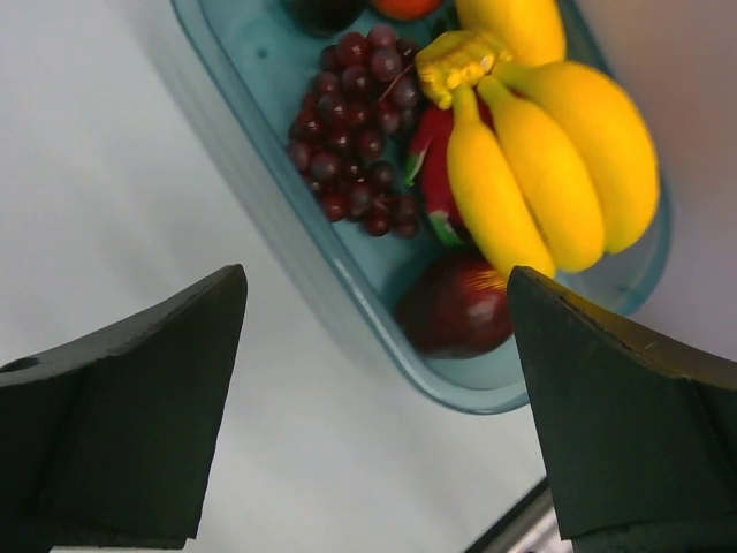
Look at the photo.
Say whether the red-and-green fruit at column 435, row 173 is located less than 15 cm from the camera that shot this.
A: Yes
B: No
B
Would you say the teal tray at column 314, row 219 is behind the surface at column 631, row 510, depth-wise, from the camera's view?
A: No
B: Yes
B
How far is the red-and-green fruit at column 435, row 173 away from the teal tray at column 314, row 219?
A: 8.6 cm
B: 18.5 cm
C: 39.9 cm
A
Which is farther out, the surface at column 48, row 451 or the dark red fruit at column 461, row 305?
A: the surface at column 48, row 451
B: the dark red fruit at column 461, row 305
B
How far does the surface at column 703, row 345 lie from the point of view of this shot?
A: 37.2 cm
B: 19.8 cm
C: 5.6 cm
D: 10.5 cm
A
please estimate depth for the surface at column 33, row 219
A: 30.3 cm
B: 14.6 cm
A
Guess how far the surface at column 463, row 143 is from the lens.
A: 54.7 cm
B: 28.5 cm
B
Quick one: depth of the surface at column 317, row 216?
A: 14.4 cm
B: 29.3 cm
B
